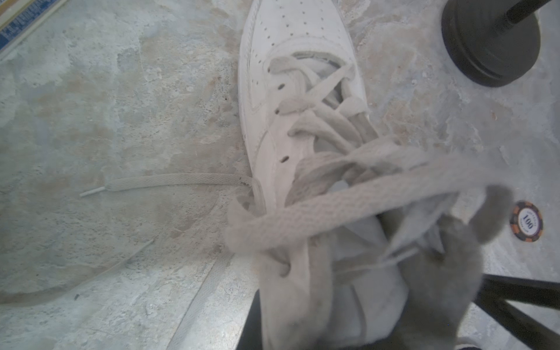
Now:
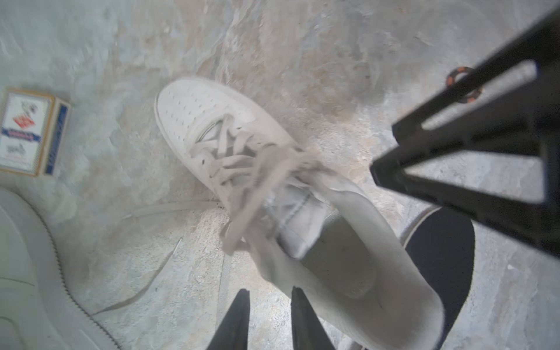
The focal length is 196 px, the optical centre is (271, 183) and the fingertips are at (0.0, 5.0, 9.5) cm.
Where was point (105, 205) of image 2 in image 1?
[60, 137]
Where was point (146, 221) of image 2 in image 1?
[113, 190]
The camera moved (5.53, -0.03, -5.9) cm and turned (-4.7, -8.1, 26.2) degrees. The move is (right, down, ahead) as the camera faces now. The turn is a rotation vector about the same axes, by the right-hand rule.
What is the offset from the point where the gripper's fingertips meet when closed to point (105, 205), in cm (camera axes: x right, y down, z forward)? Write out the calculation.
Match in image 1: (60, 137)
Lens distortion: small
With the camera's turn undone = (60, 137) rotated by (4.7, 8.1, -26.2) degrees = (109, 208)
Disparity in x = 109 - 105 = 4 px, too small to triangulate
Estimated depth ≈ 22.0 cm
Right of the camera ≈ -18.7 cm
Down from the camera ≈ 2.3 cm
From the fingertips = (right, down, depth) - fingertips = (-18.7, 2.3, 22.0) - (0.0, 5.0, 9.5) = (-18.7, -2.7, 12.5) cm
Between the fingers? no
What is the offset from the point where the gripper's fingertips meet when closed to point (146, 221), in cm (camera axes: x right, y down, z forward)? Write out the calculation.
Match in image 1: (113, 190)
Lens distortion: small
With the camera's turn undone = (113, 190) rotated by (4.7, 8.1, -26.2) degrees = (168, 231)
Disparity in x = 168 - 146 = 22 px
Pixels from centre = 168 - 271 = -103 px
Depth = (focal length × move right - pixels from centre × move ahead) / disparity = (196 × 5.53 - (-103) × (-5.9)) / 22 = (1083.88 - 607.7) / 22 = 476.18 / 22 = 21.6 cm
Right of the camera ≈ -13.8 cm
Down from the camera ≈ 3.8 cm
From the fingertips = (right, down, depth) - fingertips = (-13.8, 3.8, 21.6) - (0.0, 5.0, 9.5) = (-13.8, -1.2, 12.1) cm
Between the fingers? no
